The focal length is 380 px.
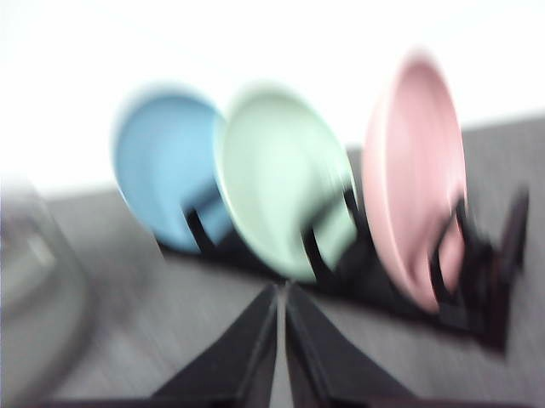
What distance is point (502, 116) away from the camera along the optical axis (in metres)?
0.697

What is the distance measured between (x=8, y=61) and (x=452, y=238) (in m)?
0.835

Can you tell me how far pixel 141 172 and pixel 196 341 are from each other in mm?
214

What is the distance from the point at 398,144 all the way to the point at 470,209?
0.195 meters

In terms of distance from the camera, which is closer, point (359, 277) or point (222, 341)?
point (222, 341)

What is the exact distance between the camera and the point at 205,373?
67mm

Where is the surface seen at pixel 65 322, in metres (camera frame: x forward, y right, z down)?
(0.355, -0.196, 0.110)

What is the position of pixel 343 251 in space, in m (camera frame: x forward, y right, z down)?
(0.409, 0.068, 0.052)

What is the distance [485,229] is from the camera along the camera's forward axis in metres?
0.438

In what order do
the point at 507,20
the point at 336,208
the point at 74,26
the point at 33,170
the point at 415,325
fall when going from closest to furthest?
the point at 415,325 → the point at 336,208 → the point at 507,20 → the point at 74,26 → the point at 33,170

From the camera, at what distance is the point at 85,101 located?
2.508ft

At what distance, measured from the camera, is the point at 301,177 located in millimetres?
444

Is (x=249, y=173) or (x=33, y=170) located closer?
(x=249, y=173)

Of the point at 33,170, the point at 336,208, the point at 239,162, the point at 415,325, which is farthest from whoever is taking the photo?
the point at 33,170

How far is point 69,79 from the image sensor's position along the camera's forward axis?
74.7 cm

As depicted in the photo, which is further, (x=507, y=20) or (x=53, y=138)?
(x=53, y=138)

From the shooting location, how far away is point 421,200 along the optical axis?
38.1 centimetres

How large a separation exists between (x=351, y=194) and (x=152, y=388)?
27.3cm

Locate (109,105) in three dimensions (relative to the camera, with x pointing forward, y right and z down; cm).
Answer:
(76.4, -33.6, -19.2)

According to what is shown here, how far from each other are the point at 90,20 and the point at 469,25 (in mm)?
651

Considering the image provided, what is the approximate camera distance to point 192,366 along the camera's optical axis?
0.069m

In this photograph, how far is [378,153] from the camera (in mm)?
258

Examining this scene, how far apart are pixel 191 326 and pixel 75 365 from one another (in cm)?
11.3
